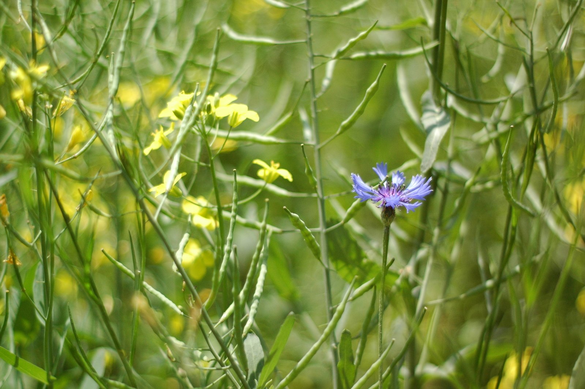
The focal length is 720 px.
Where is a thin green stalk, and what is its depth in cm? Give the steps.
Location: (92, 287)
Edges: (47, 173), (134, 385)
Size in pixels = sqrt((134 - 47)**2 + (385 - 173)**2) = 229 px
True size ~ 9.5 cm
Depth = focal length * true size / size in pixels = 720 * 9.5 / 229 = 29.9 cm
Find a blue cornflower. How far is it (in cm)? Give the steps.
Location: (392, 189)
Edges: (353, 185), (431, 191)
Size in pixels = sqrt((431 - 353)**2 + (191 - 185)**2) = 78 px
True size ~ 3.7 cm
Depth = focal length * true size / size in pixels = 720 * 3.7 / 78 = 34.2 cm
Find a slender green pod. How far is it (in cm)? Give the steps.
Location: (227, 249)
Edges: (209, 308), (234, 170)
Size in pixels = sqrt((234 - 209)**2 + (308 - 170)**2) = 140 px
True size ~ 6.0 cm
Depth = focal length * true size / size in pixels = 720 * 6.0 / 140 = 30.9 cm
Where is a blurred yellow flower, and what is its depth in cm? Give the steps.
Location: (26, 81)
Edges: (15, 100), (36, 64)
Size in pixels = sqrt((36 - 15)**2 + (100 - 64)**2) = 42 px
True size ~ 1.7 cm
Depth = focal length * true size / size in pixels = 720 * 1.7 / 42 = 29.1 cm
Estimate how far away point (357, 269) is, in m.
0.401
